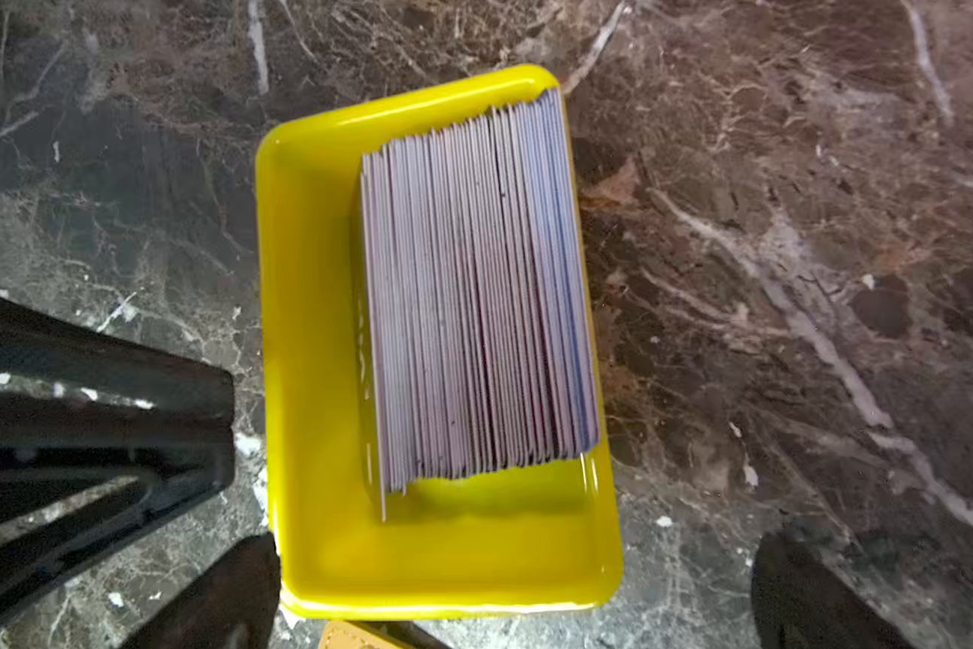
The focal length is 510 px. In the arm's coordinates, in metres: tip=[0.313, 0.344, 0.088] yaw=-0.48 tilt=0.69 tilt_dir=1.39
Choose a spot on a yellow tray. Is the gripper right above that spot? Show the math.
Yellow tray: pixel (494, 544)
Where the gripper would land: (559, 486)
Error right in the image ≈ -0.017 m
Error up in the image ≈ -0.012 m
Image right, in the arm's axes = (cos(yaw), sin(yaw)) = (cos(-0.48), sin(-0.48)) = (0.887, -0.462)
Image up, in the arm's axes = (-sin(yaw), cos(yaw)) = (0.462, 0.887)
Move = error right · image right + error up · image up = -0.017 · (0.887, -0.462) + (-0.012) · (0.462, 0.887) = (-0.021, -0.003) m
Goal = tip + move = (0.313, 0.344) + (-0.021, -0.003) = (0.292, 0.341) m
Distance to move = √((-0.021)² + (-0.003)²) = 0.021 m
Lined up (within 0.02 m)? 0.021 ≥ 0.02, so no
